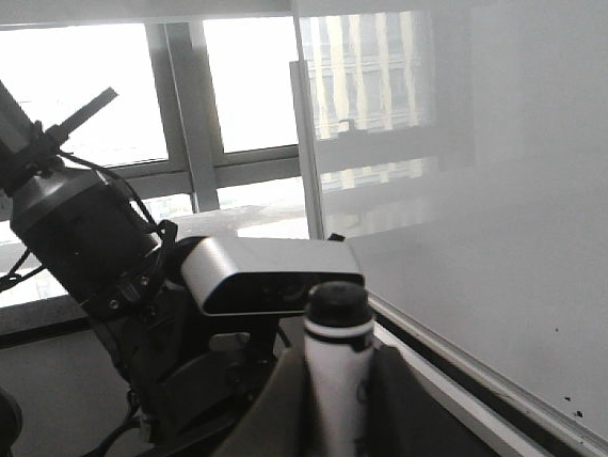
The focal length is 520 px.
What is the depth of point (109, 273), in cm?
29.0
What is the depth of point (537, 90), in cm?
32.6
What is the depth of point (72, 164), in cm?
30.3
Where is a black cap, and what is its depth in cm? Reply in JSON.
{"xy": [338, 303], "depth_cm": 10.7}
